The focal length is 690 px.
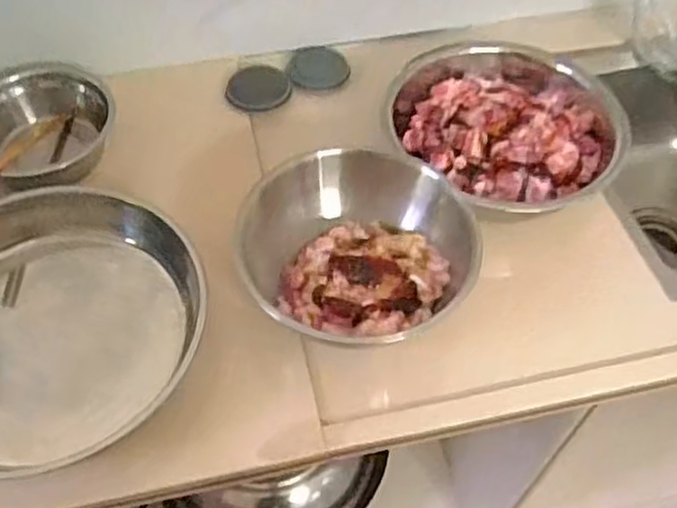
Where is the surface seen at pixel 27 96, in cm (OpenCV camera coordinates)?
(-34.8, -17.6, 75.7)

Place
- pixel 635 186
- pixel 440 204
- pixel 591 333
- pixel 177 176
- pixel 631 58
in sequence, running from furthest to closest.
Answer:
pixel 635 186 → pixel 631 58 → pixel 177 176 → pixel 591 333 → pixel 440 204

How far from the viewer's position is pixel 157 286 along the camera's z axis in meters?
0.664

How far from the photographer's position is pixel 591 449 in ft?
4.127

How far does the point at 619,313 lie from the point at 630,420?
628 millimetres

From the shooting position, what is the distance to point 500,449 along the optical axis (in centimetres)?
127.9

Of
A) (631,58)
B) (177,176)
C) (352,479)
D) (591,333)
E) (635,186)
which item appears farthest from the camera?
(352,479)

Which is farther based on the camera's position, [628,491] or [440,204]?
[628,491]

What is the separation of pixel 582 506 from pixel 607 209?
0.718m

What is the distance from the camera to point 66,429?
583 millimetres

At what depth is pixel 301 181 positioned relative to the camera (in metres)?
0.637

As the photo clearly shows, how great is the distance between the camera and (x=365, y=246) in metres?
0.653

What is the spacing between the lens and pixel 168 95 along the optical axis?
2.815ft

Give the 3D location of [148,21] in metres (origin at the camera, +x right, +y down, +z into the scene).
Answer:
(-0.263, -0.321, 0.939)

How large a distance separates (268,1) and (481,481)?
2.991 ft

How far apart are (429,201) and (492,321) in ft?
0.835

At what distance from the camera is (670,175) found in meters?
1.022

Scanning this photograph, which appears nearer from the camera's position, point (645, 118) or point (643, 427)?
point (645, 118)

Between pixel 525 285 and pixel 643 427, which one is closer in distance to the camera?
pixel 525 285

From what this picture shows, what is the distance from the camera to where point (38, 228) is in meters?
0.670

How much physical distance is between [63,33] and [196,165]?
0.842 ft

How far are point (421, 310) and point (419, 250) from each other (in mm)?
64

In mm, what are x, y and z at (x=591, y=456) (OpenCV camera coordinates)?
(457, 365, 1259)
